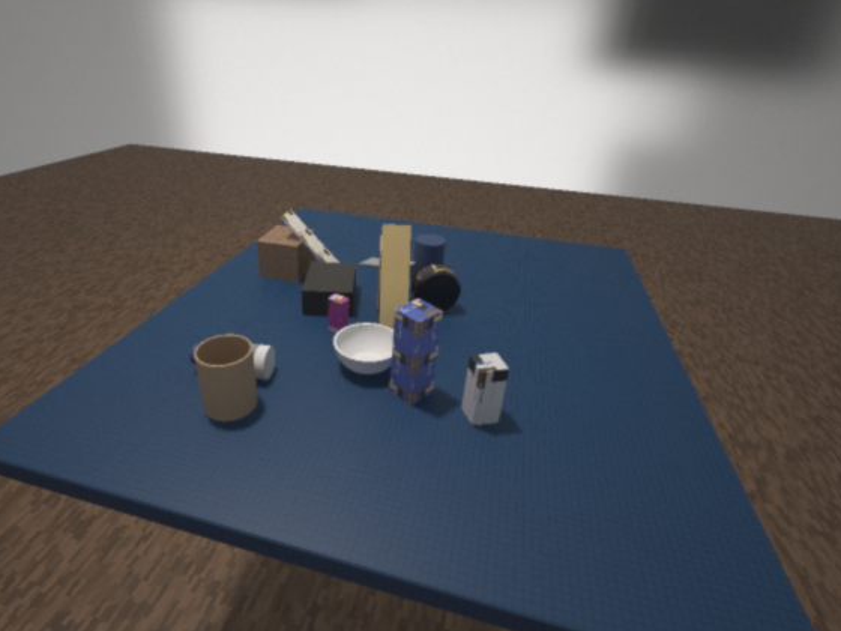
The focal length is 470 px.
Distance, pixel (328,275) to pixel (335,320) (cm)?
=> 12.4 cm.
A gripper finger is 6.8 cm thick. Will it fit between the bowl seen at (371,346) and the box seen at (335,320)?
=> No.
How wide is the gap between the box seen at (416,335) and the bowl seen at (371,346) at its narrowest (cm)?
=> 1.5 cm.
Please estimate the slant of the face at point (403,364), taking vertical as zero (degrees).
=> 0°.
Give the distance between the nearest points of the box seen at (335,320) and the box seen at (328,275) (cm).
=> 3.5 cm.
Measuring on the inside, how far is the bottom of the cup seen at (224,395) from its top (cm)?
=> 7.6 cm.
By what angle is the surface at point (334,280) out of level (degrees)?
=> 0°.
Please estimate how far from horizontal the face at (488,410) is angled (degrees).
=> 90°.
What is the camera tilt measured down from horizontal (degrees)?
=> 30°.
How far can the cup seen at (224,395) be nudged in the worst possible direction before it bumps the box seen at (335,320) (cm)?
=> 17.8 cm.
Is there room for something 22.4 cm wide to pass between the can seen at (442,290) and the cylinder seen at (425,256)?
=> No.
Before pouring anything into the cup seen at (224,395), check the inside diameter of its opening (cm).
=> 6.5 cm.
